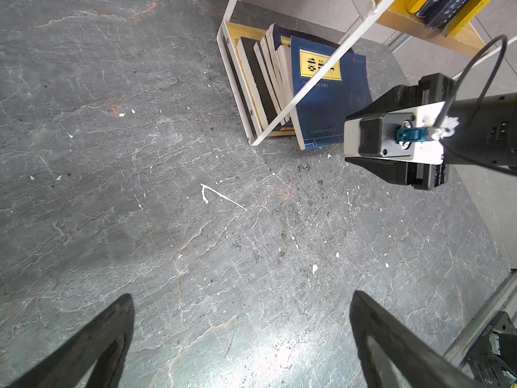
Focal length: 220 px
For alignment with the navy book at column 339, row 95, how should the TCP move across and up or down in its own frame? Right by 15.6 centimeters / up by 5.0 centimeters.
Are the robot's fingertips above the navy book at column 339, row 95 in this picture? No.
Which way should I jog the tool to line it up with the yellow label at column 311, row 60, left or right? Right.
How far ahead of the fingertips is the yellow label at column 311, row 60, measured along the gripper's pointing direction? 28.0 centimeters.
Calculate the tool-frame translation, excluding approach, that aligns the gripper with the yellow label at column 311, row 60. Right by 10.0 centimeters / up by 9.5 centimeters.
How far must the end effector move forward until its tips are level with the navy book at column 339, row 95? 30.0 centimeters.
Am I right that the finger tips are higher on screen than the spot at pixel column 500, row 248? No.
